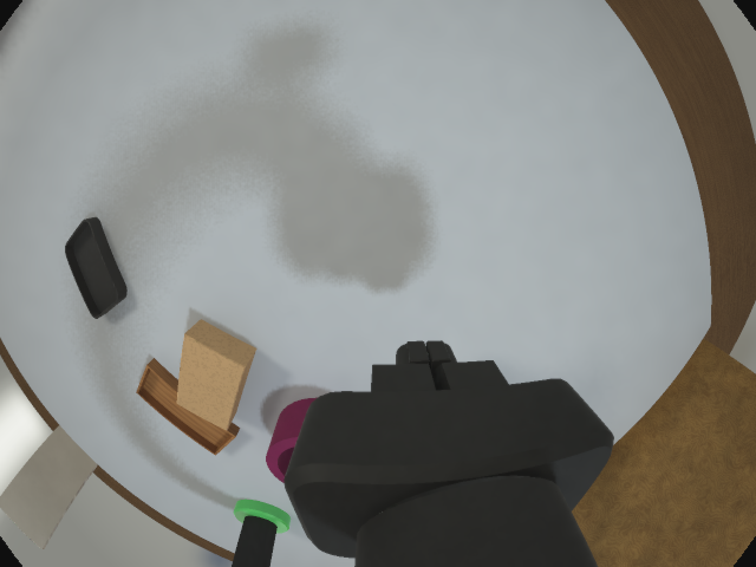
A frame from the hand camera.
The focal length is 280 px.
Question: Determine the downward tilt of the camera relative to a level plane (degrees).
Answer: 72°

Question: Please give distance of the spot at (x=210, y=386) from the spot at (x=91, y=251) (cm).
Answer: 19 cm

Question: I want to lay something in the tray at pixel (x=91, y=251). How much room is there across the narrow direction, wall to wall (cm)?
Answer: 7 cm

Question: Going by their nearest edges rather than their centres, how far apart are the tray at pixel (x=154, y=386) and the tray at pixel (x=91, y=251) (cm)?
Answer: 7 cm

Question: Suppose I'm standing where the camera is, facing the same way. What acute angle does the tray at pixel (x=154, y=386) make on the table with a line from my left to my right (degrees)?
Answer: 44°

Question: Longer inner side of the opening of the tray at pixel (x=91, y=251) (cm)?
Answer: 9 cm

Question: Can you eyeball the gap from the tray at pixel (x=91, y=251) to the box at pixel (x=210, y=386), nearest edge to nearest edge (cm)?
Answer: 9 cm

